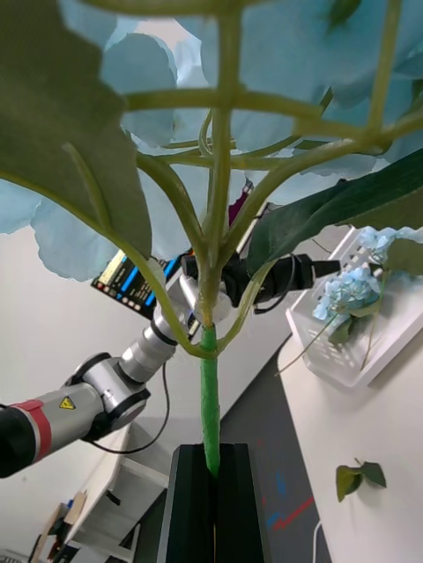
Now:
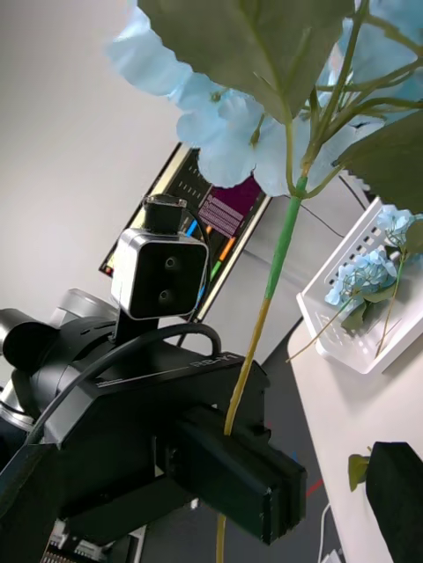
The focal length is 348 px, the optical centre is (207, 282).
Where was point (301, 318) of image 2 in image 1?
[290, 333]
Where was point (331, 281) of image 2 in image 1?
[319, 297]
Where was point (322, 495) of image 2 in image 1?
[313, 512]
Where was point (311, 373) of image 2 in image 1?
[300, 387]
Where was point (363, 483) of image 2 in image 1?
[352, 494]
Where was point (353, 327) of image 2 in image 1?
[340, 341]
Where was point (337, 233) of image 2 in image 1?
[324, 249]
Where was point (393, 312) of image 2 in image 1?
[377, 327]
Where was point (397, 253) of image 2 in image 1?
[380, 270]
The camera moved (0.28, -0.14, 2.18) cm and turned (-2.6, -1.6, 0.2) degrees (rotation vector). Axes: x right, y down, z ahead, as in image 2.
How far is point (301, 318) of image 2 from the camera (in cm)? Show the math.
In image 1: (290, 333)
Lens distortion: small
Without the rotation = (290, 333) rotated by (2.6, 1.6, -0.2) degrees = (300, 317)
Parallax in x = 300 − 301 = -1 px, too small to triangulate
Depth ≈ 265.1 cm
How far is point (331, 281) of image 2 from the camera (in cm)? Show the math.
In image 1: (319, 297)
Lens distortion: small
Without the rotation = (319, 297) rotated by (2.6, 1.6, -0.2) degrees = (330, 281)
Parallax in x = 330 − 331 = -1 px, too small to triangulate
Depth ≈ 83.1 cm
